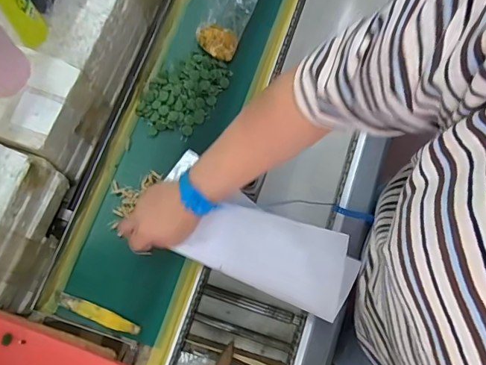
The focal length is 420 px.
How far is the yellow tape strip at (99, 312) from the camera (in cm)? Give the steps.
Endpoints: (59, 297), (139, 333)
Actual size: about 12.4 cm
Size in pixels = sqrt((139 - 59)^2 + (333 - 297)^2) = 88 px
Distance = focal length * actual size / size in pixels = 420 * 12.4 / 88 = 59.2 cm
